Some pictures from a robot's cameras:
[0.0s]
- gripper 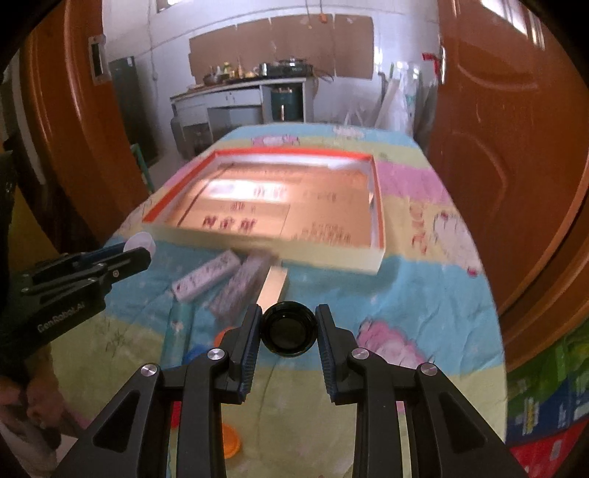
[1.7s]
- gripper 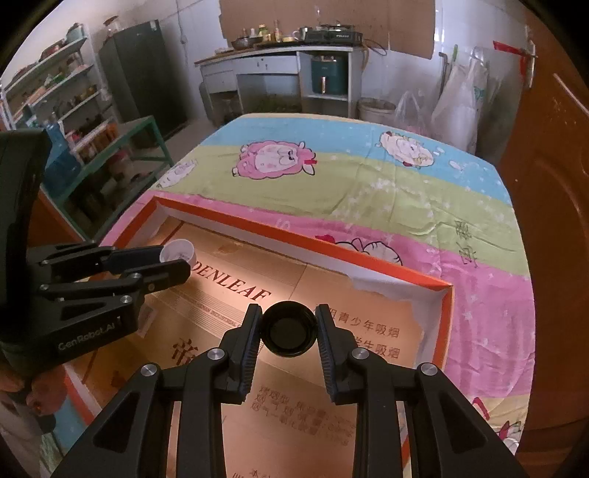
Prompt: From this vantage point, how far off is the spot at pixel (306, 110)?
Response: 136.6 centimeters.

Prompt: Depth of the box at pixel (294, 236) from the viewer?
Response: 16.8 centimeters.

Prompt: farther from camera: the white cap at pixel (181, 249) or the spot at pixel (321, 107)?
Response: The spot at pixel (321, 107).

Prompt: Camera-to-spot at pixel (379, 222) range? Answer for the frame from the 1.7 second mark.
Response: 20.8 centimeters.

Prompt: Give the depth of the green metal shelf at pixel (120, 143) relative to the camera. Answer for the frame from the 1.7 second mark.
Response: 93.6 centimeters.

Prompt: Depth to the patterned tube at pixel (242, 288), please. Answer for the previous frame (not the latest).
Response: 19.7 centimeters.

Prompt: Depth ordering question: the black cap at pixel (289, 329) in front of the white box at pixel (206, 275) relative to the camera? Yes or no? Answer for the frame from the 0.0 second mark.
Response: Yes.

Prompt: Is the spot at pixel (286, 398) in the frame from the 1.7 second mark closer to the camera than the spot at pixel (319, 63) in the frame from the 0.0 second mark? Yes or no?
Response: Yes.

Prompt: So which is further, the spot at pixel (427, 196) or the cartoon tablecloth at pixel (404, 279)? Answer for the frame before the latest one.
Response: The spot at pixel (427, 196).

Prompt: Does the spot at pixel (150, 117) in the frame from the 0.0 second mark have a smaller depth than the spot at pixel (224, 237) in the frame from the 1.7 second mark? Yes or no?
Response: No.

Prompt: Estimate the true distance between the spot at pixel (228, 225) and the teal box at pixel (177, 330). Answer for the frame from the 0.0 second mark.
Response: 15.0 centimeters.

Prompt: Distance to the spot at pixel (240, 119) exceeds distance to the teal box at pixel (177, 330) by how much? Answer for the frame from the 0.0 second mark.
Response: 164.8 centimeters.

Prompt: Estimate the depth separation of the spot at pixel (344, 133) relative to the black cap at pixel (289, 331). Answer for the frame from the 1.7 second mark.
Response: 21.5 centimeters.

